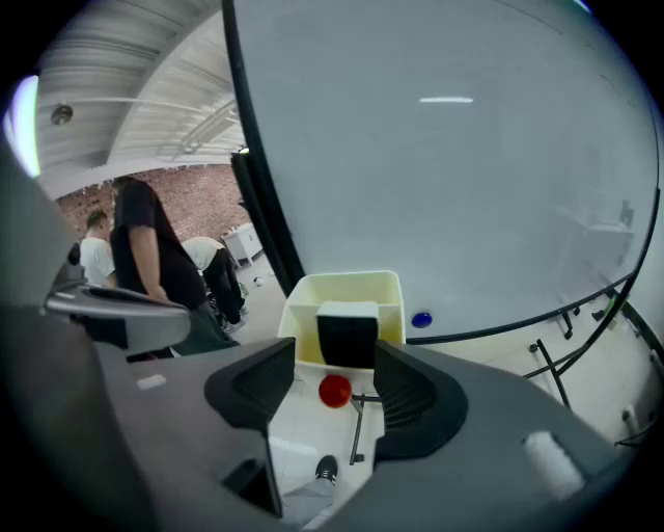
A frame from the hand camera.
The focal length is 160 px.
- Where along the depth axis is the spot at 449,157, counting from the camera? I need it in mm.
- 98mm
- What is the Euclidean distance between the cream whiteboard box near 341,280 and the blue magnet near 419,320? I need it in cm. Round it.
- 12cm
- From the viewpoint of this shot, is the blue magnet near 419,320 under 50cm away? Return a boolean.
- true
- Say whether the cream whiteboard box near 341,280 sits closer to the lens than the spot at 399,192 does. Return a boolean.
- false
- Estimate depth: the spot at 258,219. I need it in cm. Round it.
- 17cm
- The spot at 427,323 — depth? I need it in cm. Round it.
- 19cm
